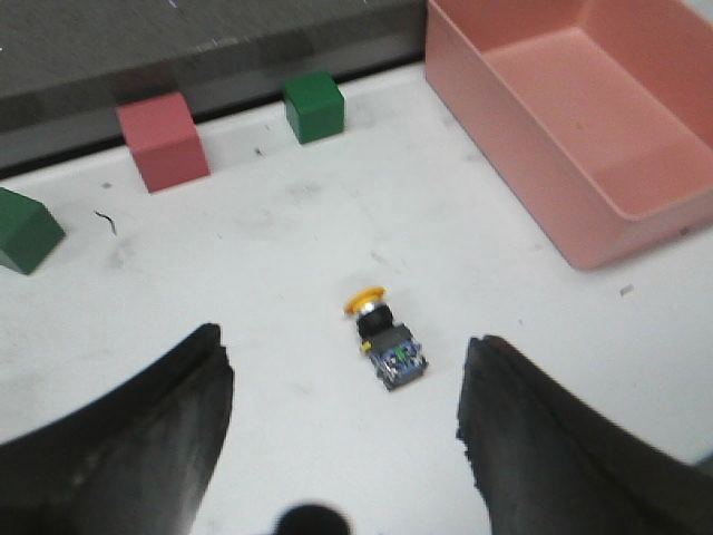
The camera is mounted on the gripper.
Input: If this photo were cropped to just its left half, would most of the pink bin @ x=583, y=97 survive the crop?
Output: no
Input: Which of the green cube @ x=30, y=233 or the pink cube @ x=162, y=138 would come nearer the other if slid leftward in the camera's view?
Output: the pink cube
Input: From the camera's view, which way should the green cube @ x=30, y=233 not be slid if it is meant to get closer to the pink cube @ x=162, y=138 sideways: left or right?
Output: left
